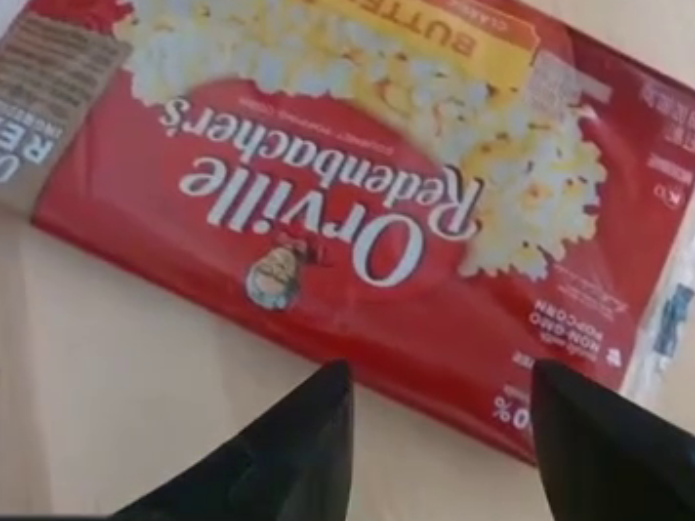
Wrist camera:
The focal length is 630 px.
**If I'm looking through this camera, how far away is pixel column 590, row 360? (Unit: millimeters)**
132 millimeters

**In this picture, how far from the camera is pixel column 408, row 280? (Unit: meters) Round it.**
0.13 meters

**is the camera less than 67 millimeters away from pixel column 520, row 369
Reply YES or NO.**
NO

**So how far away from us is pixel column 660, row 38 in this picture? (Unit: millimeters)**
169 millimeters

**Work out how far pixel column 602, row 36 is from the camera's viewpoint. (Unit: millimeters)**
168 millimeters

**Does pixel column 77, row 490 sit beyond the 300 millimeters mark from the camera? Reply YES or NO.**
NO

